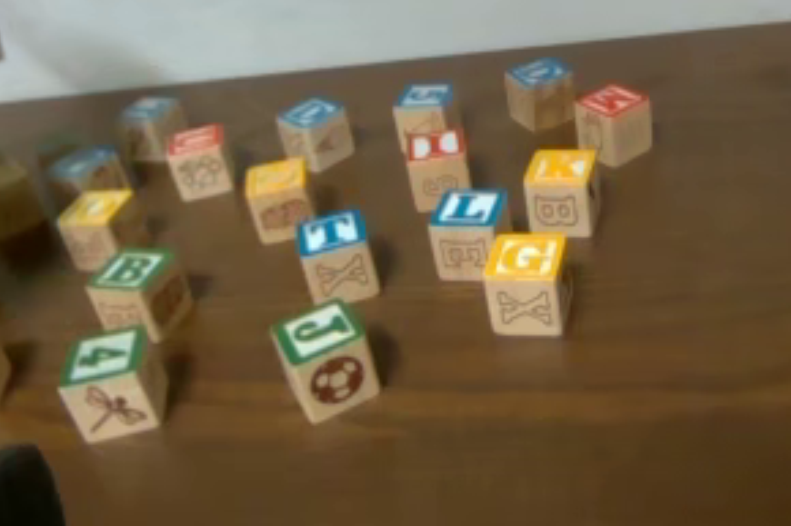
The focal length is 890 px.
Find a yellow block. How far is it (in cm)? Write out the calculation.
Position in the image: (525, 252)
Opposite edges: (489, 257), (563, 257)
Apparent size = 563 - 489 = 74 px
True size ≈ 3.0 cm
Distance = focal length × true size / apparent size = 890 × 3.0 / 74 = 36.1 cm
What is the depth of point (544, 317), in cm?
35.4
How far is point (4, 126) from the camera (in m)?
0.625
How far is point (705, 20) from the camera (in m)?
0.599
